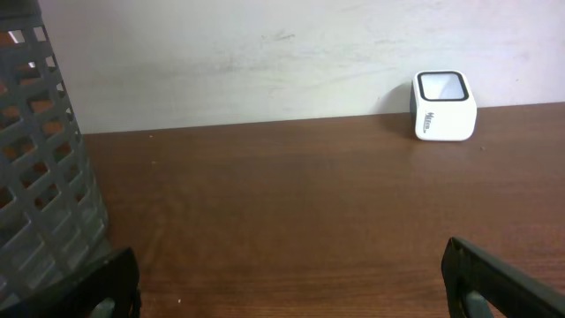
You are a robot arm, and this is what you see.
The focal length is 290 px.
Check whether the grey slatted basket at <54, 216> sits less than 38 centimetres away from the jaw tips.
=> yes
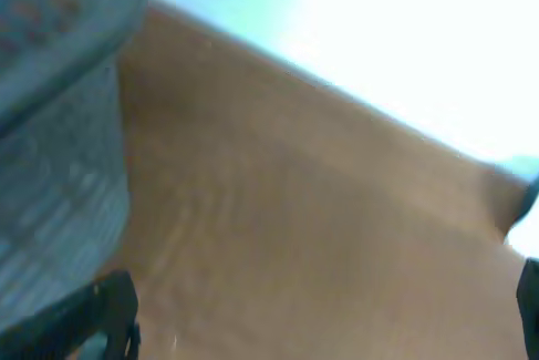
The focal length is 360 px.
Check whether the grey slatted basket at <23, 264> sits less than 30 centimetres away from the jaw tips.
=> yes
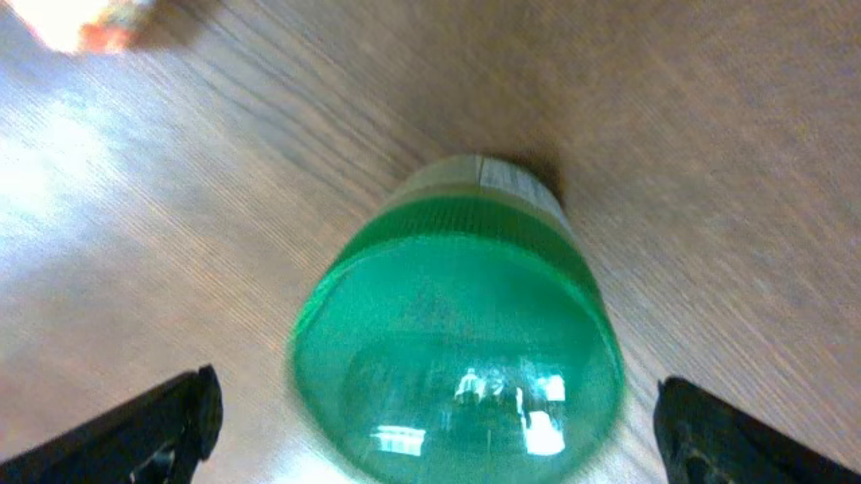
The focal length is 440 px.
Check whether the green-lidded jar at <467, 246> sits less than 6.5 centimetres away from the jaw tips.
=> yes
